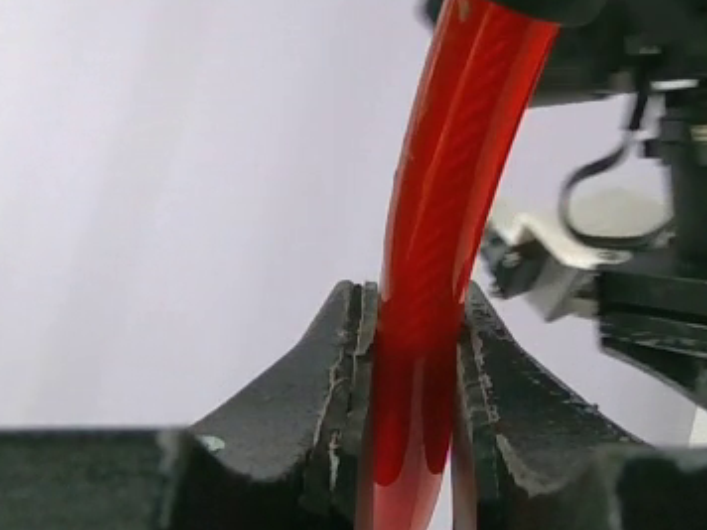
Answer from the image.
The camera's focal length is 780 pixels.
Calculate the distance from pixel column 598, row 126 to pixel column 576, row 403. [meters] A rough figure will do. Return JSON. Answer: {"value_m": 0.67}
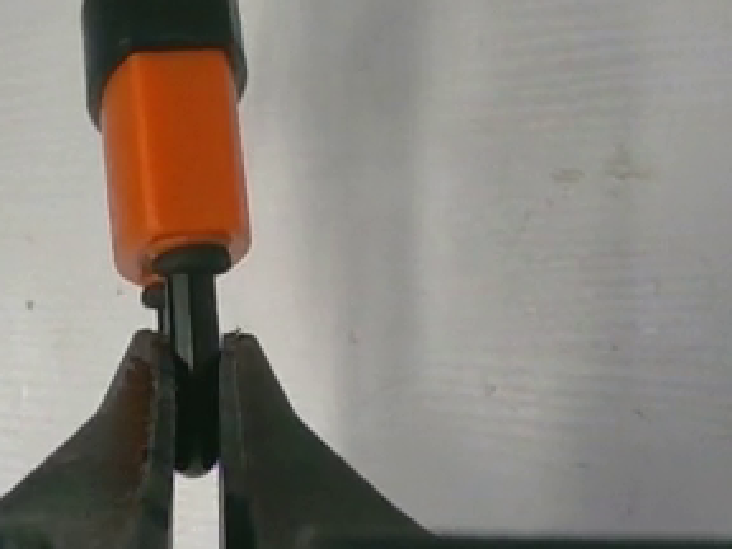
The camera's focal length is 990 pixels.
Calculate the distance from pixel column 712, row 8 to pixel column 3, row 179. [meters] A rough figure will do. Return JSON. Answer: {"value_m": 0.20}
